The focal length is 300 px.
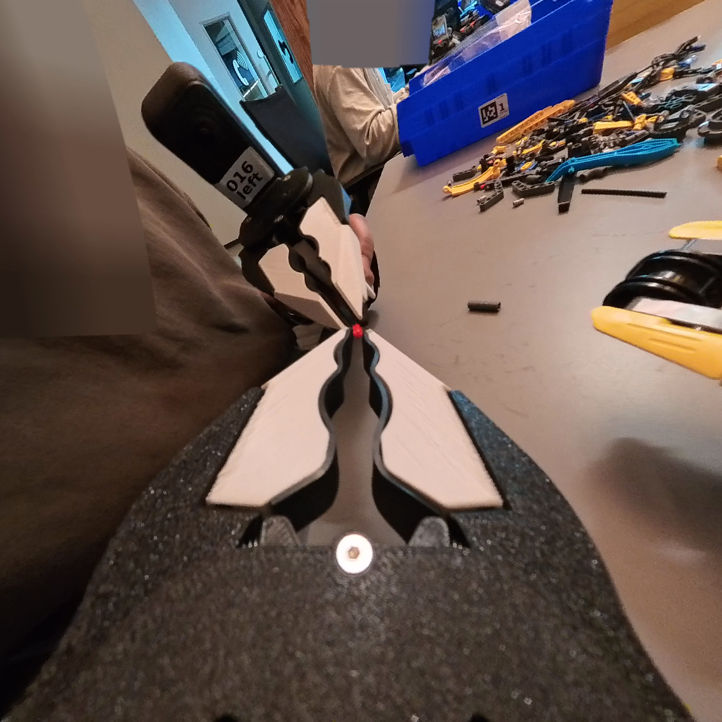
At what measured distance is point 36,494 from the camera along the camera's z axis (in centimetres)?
15.4

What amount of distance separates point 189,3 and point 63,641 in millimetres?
5280

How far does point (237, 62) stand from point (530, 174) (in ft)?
16.704

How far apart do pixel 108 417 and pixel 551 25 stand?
2.121 feet

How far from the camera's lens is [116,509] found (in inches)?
6.81

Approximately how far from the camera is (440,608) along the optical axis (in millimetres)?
46

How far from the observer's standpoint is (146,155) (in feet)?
9.777

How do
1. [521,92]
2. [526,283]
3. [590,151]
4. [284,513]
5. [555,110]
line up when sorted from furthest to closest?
[521,92], [555,110], [590,151], [526,283], [284,513]

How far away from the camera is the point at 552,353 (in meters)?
0.189

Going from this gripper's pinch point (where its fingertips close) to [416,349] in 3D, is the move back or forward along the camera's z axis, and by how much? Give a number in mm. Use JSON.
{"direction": "forward", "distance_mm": 93}

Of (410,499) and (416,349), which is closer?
(410,499)

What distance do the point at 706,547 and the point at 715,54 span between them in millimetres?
542

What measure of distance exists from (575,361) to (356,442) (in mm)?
146

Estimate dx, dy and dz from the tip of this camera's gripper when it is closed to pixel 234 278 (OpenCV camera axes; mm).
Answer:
(-139, -76, 181)

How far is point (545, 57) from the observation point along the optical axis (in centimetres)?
41.3

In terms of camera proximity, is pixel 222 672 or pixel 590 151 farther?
pixel 590 151

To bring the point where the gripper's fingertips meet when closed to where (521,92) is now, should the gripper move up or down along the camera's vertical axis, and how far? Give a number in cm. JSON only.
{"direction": "up", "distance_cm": 38.0}

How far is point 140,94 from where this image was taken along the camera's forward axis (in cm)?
292.4

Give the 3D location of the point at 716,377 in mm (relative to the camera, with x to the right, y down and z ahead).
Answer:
(100, 5, 86)

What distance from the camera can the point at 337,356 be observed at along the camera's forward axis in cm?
11.3

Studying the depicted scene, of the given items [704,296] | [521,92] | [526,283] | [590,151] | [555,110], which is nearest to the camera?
[704,296]

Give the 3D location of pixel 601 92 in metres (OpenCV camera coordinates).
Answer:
(0.296, -0.331, 0.374)

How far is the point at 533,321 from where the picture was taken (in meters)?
0.212

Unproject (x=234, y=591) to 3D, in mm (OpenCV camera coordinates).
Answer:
(-20, 36, 47)

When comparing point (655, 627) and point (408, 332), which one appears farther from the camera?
point (408, 332)

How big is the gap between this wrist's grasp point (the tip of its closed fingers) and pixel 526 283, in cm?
16.3

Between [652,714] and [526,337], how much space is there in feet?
0.634
